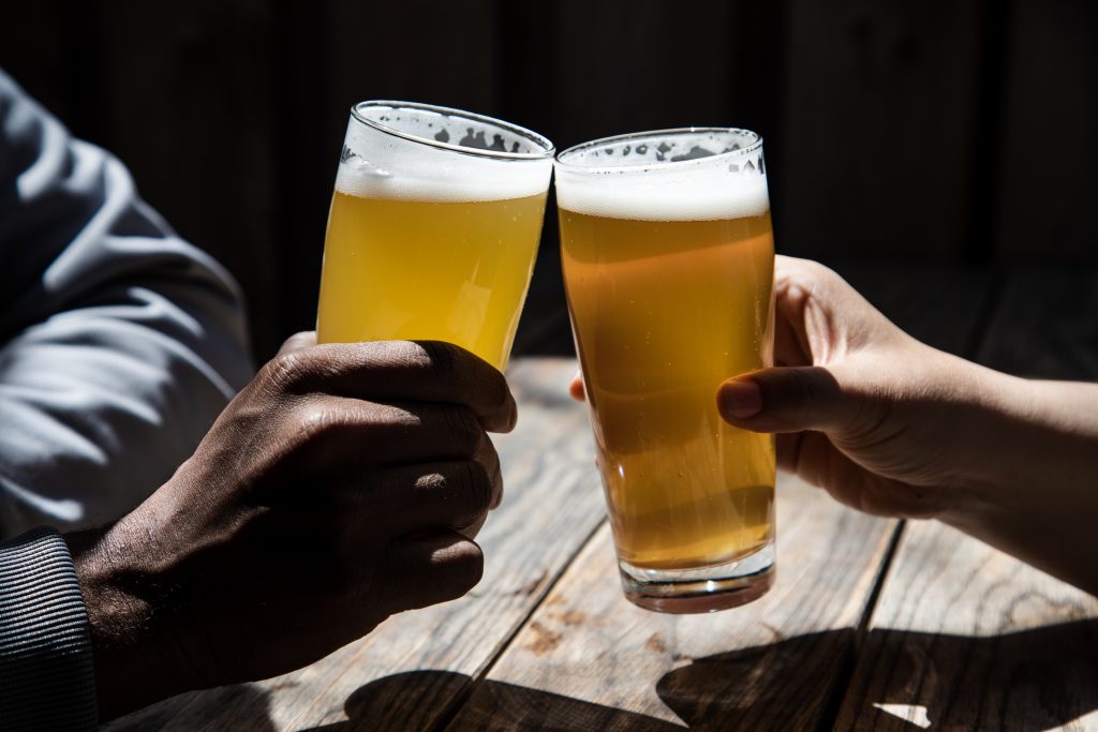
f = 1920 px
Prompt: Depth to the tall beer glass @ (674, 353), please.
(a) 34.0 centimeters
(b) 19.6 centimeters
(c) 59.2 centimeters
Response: c

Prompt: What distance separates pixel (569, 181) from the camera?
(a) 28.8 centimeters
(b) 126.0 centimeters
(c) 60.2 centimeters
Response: c

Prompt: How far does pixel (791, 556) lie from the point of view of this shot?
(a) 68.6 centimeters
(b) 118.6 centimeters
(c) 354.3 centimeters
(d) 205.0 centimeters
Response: a

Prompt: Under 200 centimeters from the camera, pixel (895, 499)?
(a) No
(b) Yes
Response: b

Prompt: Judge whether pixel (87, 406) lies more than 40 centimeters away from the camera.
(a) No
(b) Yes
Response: b

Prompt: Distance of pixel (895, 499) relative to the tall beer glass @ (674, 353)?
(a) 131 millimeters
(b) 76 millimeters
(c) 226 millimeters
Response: a

